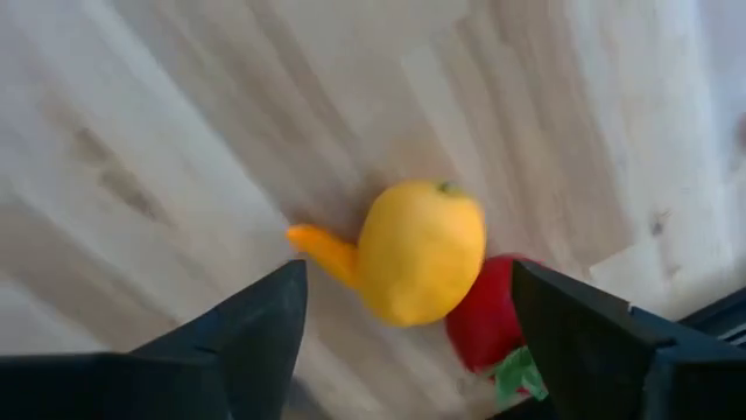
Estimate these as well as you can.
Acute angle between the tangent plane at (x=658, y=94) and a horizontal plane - 0 deg
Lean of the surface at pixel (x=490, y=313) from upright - 43 deg
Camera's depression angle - 64 deg
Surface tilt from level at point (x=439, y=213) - 39 deg
